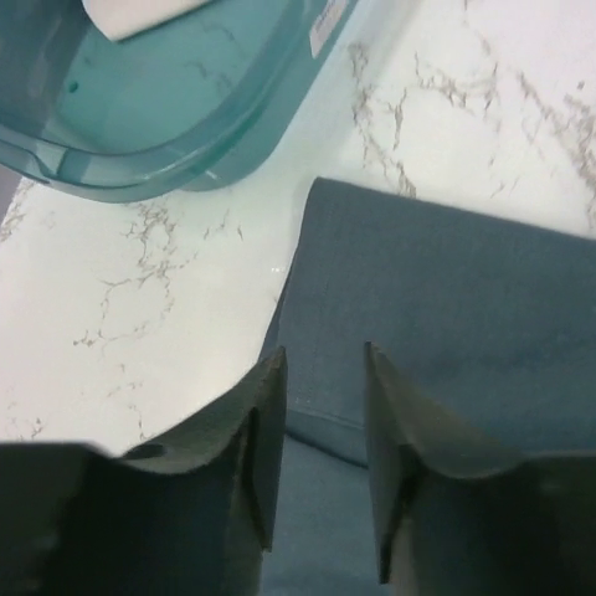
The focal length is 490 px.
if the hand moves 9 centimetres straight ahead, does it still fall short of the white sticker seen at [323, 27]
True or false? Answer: True
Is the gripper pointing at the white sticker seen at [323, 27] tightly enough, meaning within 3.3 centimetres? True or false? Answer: True
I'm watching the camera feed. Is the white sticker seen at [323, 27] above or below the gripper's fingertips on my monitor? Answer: Above
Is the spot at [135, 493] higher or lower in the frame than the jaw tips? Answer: Lower
